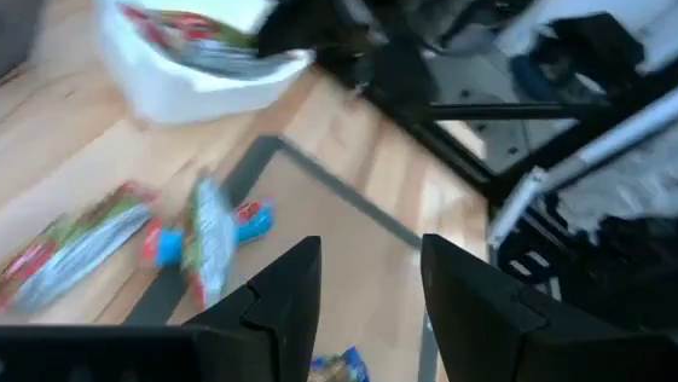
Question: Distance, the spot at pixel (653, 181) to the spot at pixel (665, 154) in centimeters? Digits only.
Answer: 22.7

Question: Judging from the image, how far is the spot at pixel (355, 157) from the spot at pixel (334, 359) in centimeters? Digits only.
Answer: 28.5

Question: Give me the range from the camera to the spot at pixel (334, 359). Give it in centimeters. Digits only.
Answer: 34.3

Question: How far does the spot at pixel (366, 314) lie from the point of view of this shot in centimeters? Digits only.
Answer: 41.2

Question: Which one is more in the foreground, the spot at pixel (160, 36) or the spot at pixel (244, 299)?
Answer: spot at pixel (244, 299)

